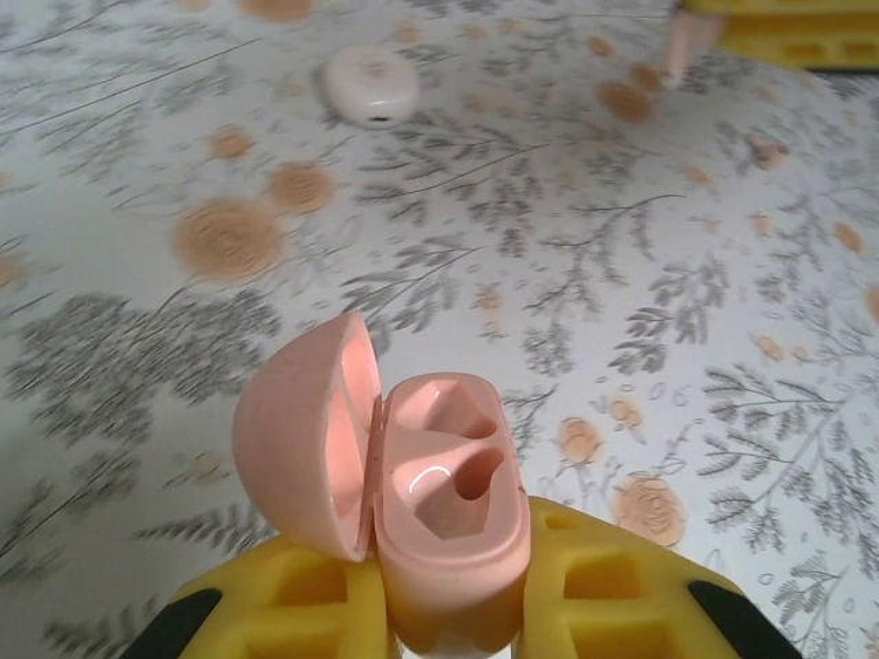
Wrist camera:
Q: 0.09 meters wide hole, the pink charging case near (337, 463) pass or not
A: yes
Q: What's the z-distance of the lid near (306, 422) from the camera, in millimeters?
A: That's 62 millimeters.
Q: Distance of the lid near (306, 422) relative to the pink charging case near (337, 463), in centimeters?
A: It comes to 0.6 centimeters.
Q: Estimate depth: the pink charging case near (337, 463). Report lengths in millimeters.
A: Approximately 63 millimeters.
